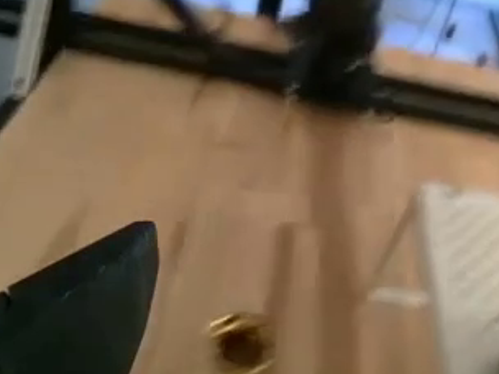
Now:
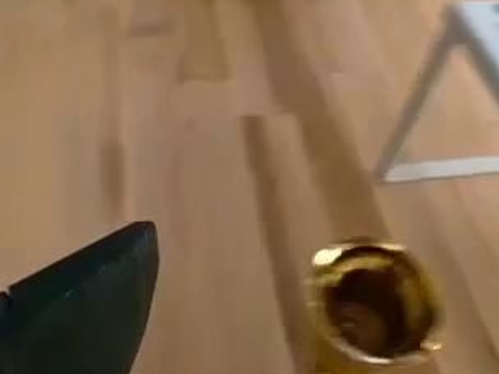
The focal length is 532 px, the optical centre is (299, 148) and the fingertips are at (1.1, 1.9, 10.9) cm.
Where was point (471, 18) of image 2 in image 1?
[425, 195]
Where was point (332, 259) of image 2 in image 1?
[222, 321]
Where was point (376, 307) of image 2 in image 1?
[248, 355]
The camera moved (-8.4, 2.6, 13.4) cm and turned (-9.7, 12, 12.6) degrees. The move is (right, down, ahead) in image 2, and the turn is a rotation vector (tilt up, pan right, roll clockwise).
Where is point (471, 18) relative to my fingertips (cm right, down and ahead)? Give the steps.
Same point in image 1: (425, 195)
Lens distortion: small
Corrected for the turn = (425, 195) rotated by (9.7, -12, -12.6) degrees = (309, 89)
Parallax in x = 309 − 471 = -162 px
Pixels from centre = 309 − 299 = 10 px
Depth = (focal length × move right − pixels from centre × move ahead) / parallax = (532 × (-8.4) − 10 × 13.4) / (-162) = (-4468.8 − 134) / (-162) = -4602.8 / (-162) = 28.4 cm
Right of the camera = (x − centre x) × depth / focal length = (471 − 299) × 28.4 / 532 = 9.2 cm
Down from the camera = (y − centre y) × depth / focal length = (18 − 148) × 28.4 / 532 = -6.9 cm
Offset = (right, down, depth) − fingertips = (9.2, -6.9, 28.4) − (1.1, 1.9, 10.9) = (8.1, -8.8, 17.5) cm
Between the fingers? no
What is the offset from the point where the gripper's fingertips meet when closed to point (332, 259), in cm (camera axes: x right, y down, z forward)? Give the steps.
Same point in image 1: (222, 321)
Lens distortion: small
Corrected for the turn = (222, 321) rotated by (9.7, -12, -12.6) degrees = (141, 256)
Parallax in x = 141 − 332 = -191 px
Pixels from centre = 141 − 299 = -158 px
Depth = (focal length × move right − pixels from centre × move ahead) / parallax = (532 × (-8.4) − (-158) × 13.4) / (-191) = (-4468.8 − (-2117.2)) / (-191) = -2351.6 / (-191) = 12.3 cm
Right of the camera = (x − centre x) × depth / focal length = (332 − 299) × 12.3 / 532 = 0.8 cm
Down from the camera = (y − centre y) × depth / focal length = (259 − 148) × 12.3 / 532 = 2.6 cm
Offset = (right, down, depth) − fingertips = (0.8, 2.6, 12.3) − (1.1, 1.9, 10.9) = (-0.3, 0.7, 1.4) cm
Between the fingers? maybe
